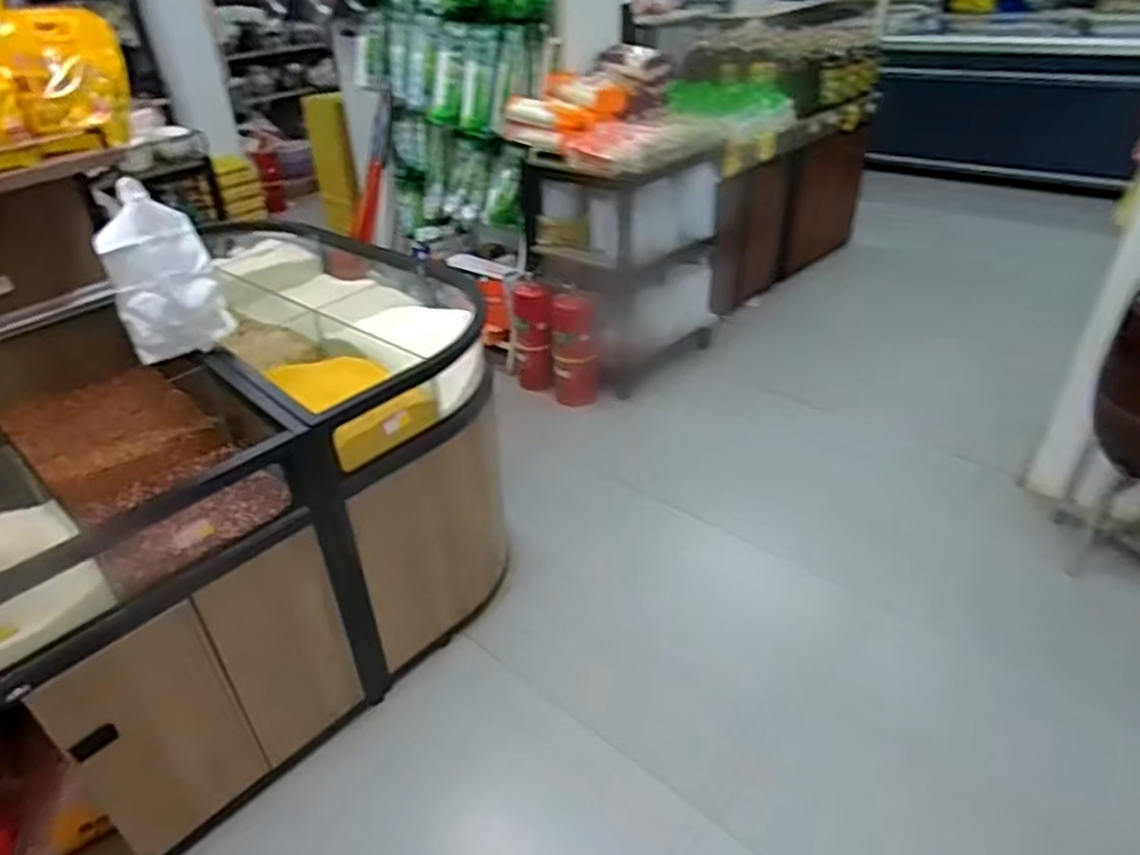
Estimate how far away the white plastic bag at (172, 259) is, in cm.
144.0
